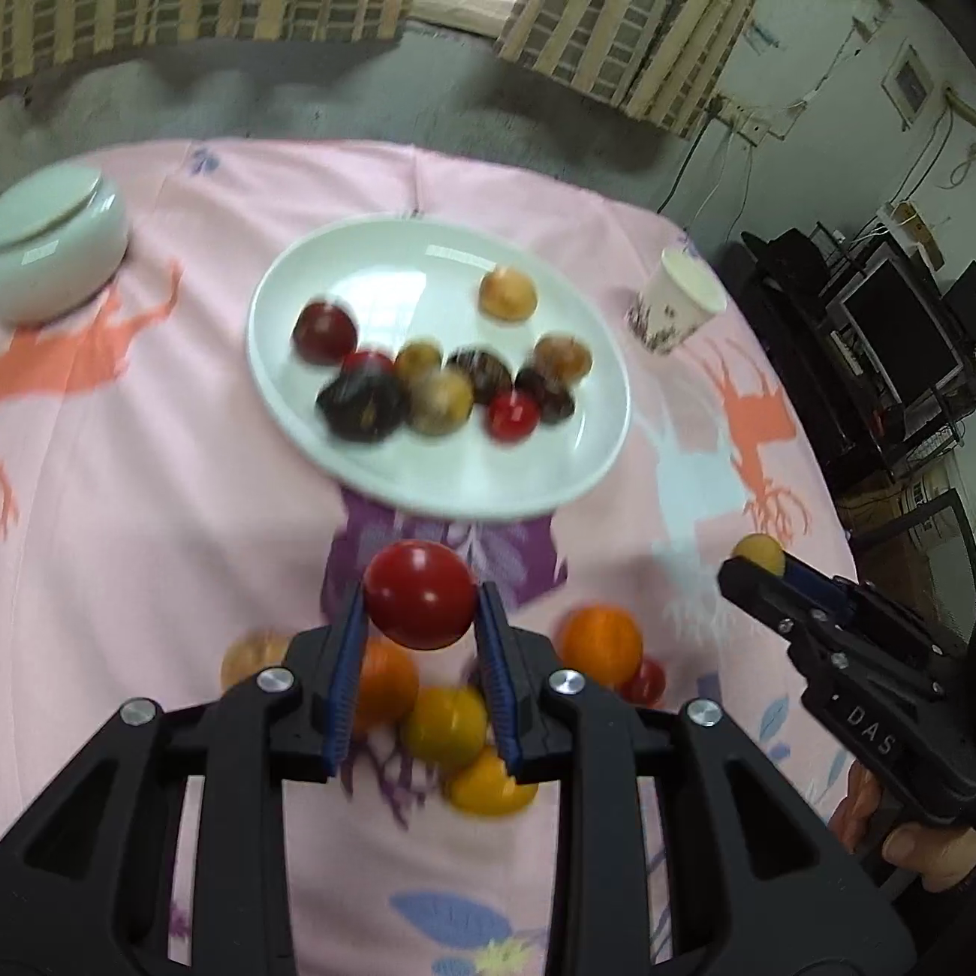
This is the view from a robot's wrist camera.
Does the red fruit stretch wider than 1.6 centimeters? Yes or no?
yes

Which is nearer to us in this shot, the red fruit or the white plate? Answer in a sentence.
Between the red fruit and the white plate, the one closer to the camera is the red fruit.

the depth at the pink tablecloth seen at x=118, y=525? Report lengths in cm. Roughly is fine. Answer in a sentence.
The distance from the camera to the pink tablecloth is 20 centimeters.

